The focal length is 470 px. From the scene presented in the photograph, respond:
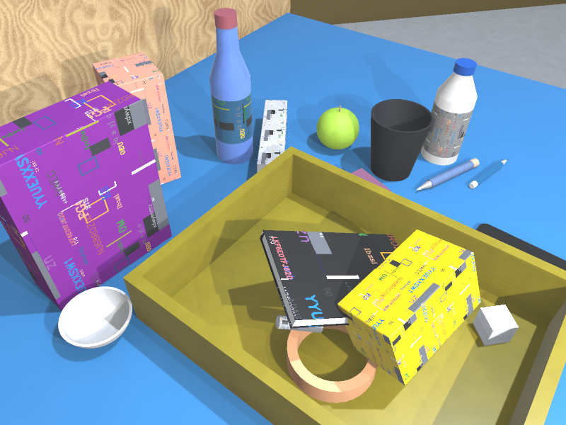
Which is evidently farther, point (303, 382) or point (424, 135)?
point (424, 135)

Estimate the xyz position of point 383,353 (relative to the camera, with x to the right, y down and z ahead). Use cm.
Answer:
(9.4, 13.1, 43.9)

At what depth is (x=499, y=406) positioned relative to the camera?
0.478 meters

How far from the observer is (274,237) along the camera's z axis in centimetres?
50.7

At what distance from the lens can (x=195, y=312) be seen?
55.5cm

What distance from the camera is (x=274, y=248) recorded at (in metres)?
0.493

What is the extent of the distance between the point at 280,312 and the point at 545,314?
1.009 ft

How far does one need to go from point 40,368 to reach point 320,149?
51.2 cm

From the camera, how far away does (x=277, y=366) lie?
1.661 ft

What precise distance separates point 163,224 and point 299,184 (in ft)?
0.664

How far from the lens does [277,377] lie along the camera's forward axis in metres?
0.421

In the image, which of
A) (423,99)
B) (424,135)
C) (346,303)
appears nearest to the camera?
(346,303)

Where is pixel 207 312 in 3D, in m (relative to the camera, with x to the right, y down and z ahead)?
(-0.089, 0.117, 0.555)

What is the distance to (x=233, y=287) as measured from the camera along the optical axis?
58.2cm

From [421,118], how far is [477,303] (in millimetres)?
328

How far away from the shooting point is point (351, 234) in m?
0.555

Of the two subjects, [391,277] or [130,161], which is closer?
[391,277]

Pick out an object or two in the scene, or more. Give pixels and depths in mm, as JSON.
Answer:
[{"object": "cup", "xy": [397, 144], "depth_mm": 678}, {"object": "box", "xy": [412, 304], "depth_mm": 427}]
